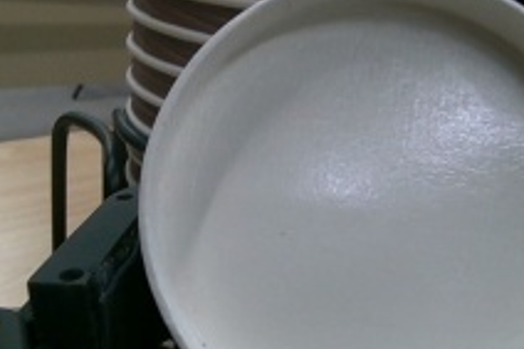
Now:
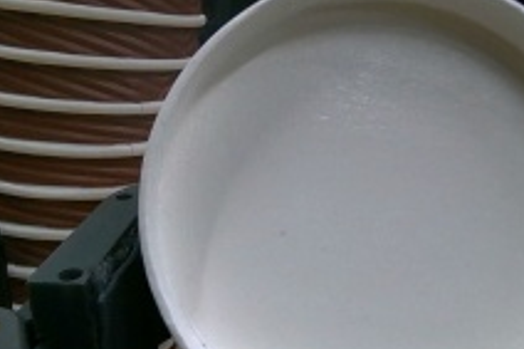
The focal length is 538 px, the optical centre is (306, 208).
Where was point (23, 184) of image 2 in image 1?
hidden
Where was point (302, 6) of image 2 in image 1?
moved
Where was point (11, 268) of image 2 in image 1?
hidden
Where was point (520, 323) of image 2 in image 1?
moved
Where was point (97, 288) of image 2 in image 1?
on the gripper
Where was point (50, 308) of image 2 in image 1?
on the gripper
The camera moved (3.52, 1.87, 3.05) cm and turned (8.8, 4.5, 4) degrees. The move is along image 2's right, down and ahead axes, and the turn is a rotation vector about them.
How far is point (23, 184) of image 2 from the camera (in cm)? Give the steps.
In image 1: hidden, so can't triangulate
Estimated depth ≈ 16.4 cm
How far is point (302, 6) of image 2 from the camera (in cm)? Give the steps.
In image 1: it moved, so can't triangulate
Estimated depth ≈ 7.6 cm
